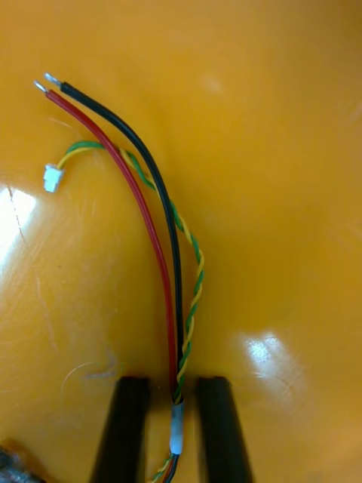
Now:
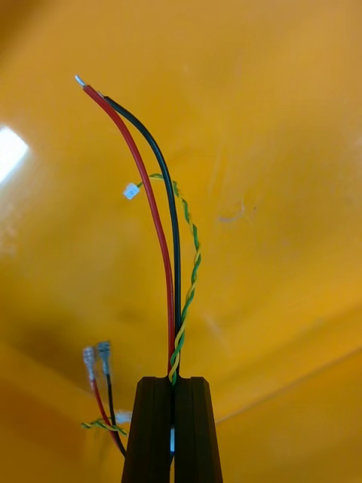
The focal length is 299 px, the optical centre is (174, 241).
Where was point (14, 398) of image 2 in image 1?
out of view
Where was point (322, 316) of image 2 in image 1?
[315, 470]
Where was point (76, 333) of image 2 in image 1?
out of view
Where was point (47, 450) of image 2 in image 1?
out of view
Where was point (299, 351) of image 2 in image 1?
out of view
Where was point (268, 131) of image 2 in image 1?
[95, 252]
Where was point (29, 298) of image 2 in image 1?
out of view
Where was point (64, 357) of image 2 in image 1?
out of view
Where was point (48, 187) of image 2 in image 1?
out of view
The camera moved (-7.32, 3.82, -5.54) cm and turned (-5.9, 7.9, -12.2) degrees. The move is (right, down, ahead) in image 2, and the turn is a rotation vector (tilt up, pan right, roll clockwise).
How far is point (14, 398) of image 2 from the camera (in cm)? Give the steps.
Same point in image 1: out of view, so can't triangulate
Depth ≈ 17.8 cm
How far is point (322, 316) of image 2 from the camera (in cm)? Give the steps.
Same point in image 1: (315, 470)
Lens distortion: too large to triangulate
Depth ≈ 18.5 cm
